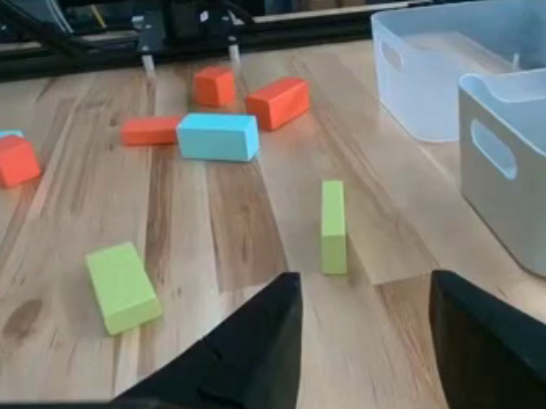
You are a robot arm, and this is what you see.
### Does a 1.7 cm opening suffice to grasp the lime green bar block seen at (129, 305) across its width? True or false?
False.

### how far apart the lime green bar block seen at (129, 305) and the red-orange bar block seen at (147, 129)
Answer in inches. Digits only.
9.1

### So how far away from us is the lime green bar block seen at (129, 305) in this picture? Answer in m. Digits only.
0.284

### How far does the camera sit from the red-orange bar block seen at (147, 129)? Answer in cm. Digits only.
47.5

